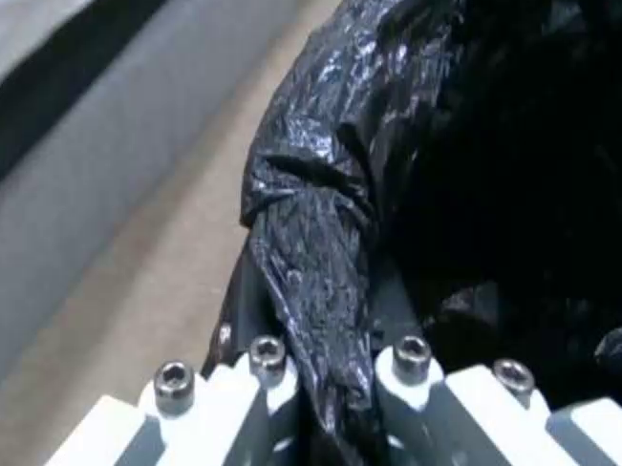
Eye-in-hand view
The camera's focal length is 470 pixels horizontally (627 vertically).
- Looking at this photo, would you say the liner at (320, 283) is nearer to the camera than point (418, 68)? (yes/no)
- yes
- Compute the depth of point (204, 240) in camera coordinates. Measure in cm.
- Roughly 62.8 centimetres from the viewpoint.
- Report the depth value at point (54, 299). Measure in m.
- 0.546 metres or so.
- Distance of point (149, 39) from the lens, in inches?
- The camera is 22.6 inches from point (149, 39).
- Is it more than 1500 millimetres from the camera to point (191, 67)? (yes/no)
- no
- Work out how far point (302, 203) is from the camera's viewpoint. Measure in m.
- Close to 0.119 metres.
